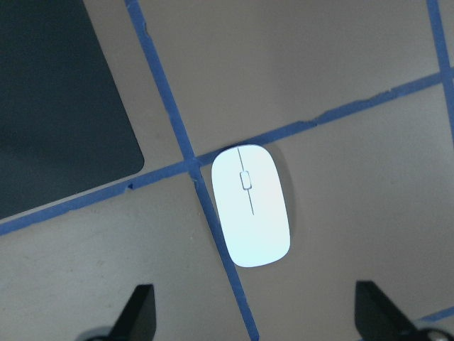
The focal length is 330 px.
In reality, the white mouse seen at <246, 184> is 5.7 cm wide.
